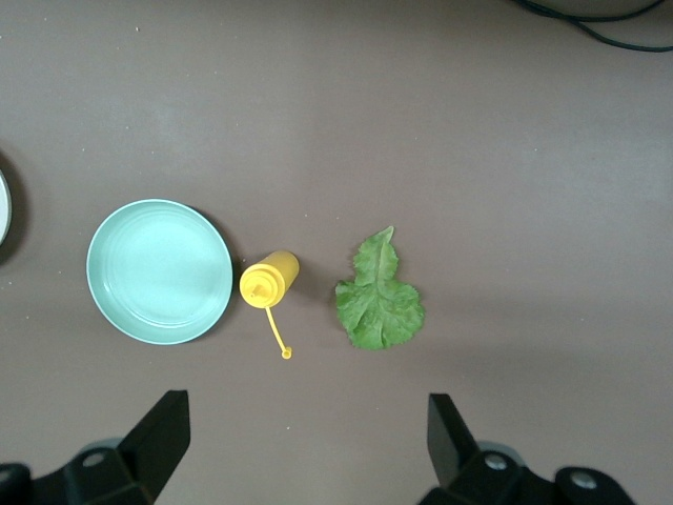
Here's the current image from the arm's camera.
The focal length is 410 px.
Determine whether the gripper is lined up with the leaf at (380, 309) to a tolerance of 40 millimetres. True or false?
False
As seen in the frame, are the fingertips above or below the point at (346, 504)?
The fingertips appear above the point at (346, 504) in the frame.
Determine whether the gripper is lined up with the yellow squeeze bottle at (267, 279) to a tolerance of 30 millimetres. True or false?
False
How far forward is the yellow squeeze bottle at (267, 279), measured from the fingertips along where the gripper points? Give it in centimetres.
25.2 centimetres more.
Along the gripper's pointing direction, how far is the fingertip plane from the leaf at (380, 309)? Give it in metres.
About 0.390 metres, forward only.
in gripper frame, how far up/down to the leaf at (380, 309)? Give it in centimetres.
The gripper should go 6.2 centimetres down.
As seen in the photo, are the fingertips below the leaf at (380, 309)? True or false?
True.
